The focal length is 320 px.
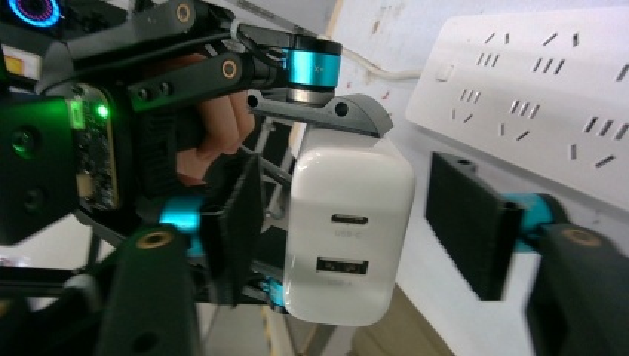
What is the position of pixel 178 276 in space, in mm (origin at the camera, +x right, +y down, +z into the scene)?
(-25, 18, 60)

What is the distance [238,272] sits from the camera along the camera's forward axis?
0.280 ft

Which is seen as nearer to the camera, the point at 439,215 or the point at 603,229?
the point at 439,215

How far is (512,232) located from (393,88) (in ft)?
0.949

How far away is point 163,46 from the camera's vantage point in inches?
4.47

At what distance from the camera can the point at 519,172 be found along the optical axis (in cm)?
20.4

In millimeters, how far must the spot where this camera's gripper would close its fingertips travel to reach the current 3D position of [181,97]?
66

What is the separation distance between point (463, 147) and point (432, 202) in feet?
0.466

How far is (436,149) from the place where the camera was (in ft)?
0.879

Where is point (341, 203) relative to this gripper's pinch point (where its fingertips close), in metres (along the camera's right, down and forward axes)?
(-0.001, 0.001, -0.021)

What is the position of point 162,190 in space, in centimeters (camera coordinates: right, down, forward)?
(-6.5, 0.6, 13.7)

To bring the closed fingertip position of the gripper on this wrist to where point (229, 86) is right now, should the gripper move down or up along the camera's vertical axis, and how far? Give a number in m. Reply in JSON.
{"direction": "up", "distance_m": 0.038}

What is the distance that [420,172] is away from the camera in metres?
0.280

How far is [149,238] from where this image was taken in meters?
0.072

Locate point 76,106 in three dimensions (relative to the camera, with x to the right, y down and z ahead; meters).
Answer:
(-0.087, -0.026, 0.117)

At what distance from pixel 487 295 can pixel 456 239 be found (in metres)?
0.019

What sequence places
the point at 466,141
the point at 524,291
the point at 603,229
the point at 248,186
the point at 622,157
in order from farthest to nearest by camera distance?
the point at 466,141, the point at 524,291, the point at 603,229, the point at 622,157, the point at 248,186

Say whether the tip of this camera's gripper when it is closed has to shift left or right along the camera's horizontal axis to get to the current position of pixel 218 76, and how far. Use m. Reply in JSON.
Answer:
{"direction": "left", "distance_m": 0.041}

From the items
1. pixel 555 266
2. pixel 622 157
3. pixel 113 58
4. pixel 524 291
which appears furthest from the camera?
pixel 524 291

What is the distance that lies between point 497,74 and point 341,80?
11.03 inches

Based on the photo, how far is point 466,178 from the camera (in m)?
0.091

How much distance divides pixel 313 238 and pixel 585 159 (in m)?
0.139

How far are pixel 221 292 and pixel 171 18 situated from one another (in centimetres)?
8.9

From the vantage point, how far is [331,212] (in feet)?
0.306

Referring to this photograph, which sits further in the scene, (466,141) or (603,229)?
(466,141)

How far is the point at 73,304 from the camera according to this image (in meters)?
0.064

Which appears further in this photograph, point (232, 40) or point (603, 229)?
point (603, 229)
